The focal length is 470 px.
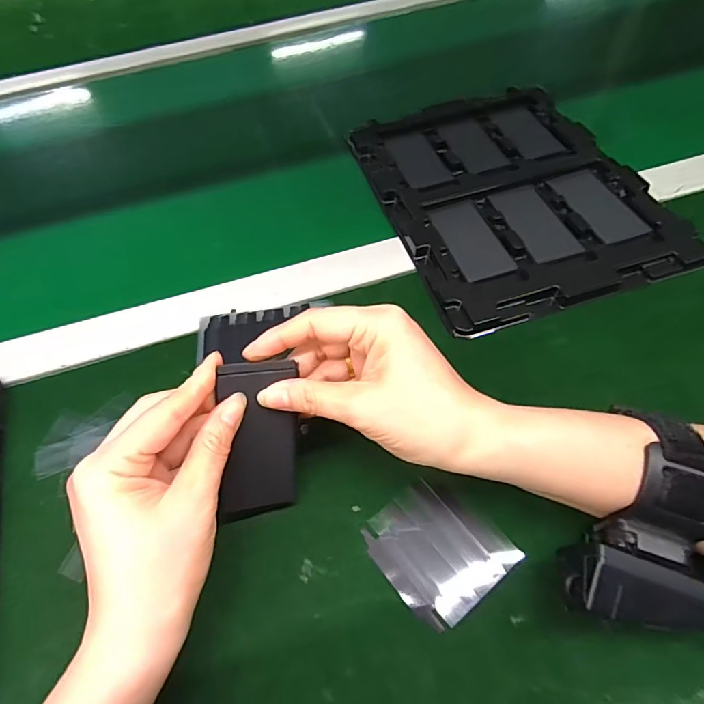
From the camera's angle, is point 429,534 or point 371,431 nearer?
point 371,431

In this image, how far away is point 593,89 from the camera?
96.1cm

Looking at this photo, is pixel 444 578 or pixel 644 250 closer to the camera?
pixel 444 578

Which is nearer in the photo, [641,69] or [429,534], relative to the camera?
[429,534]

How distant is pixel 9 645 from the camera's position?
0.263 meters

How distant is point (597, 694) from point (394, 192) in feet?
1.228

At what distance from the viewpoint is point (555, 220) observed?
0.409m

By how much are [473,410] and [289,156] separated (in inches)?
14.87

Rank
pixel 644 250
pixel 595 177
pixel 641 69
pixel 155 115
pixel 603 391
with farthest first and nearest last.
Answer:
pixel 641 69 > pixel 155 115 > pixel 595 177 > pixel 644 250 > pixel 603 391

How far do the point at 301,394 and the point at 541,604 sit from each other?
0.171 meters

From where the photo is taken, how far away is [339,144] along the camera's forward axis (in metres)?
0.484

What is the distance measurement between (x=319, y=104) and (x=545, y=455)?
0.464 metres

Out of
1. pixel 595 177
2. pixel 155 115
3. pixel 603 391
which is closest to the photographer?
pixel 603 391

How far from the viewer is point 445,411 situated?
8.82 inches

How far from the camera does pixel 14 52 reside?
0.635 meters

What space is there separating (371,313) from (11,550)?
269 millimetres

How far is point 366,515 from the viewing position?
0.289 meters

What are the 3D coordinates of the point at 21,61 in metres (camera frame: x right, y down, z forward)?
(-0.475, -0.417, 0.626)

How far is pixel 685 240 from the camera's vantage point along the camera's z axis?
0.387m

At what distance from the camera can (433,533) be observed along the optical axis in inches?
11.07

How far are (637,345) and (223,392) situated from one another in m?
0.285

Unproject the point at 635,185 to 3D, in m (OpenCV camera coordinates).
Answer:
(0.253, -0.150, 0.425)

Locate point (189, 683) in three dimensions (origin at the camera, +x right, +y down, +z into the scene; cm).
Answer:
(-8.5, 17.1, 24.6)
